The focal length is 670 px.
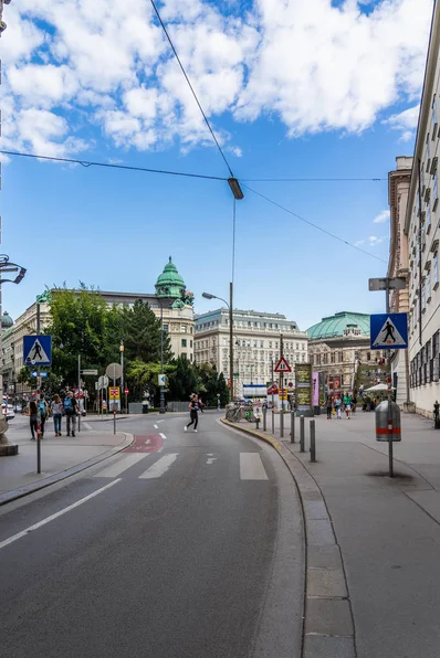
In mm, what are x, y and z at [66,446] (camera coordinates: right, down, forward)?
(-4568, 3513, 19953)

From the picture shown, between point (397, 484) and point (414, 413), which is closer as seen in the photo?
point (397, 484)

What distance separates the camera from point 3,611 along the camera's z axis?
496 cm

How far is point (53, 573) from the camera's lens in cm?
598

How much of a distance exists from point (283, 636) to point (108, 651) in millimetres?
1141

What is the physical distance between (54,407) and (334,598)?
21864 millimetres

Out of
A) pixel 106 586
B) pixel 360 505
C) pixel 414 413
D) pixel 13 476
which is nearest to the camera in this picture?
pixel 106 586

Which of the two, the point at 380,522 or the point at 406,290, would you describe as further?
the point at 406,290

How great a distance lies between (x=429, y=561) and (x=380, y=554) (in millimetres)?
463

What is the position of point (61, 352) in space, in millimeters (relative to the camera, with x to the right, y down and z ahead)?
(-16114, 2419, 67937)

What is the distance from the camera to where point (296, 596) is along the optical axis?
5.25 m

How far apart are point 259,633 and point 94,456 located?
506 inches

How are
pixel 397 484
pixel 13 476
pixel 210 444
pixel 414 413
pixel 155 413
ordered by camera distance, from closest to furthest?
pixel 397 484 < pixel 13 476 < pixel 210 444 < pixel 414 413 < pixel 155 413

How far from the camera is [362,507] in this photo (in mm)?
8695

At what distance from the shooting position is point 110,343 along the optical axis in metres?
72.1

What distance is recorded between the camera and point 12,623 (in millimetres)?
4703

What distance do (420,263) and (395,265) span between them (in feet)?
97.1

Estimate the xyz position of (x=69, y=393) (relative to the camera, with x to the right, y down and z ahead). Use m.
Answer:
(-5.78, 2.48, 25.62)

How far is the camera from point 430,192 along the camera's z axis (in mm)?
31219

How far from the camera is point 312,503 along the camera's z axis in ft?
29.5

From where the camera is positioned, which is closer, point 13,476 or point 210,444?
point 13,476

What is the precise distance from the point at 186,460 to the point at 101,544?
8.88 meters

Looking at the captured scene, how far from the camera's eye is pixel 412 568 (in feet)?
19.3
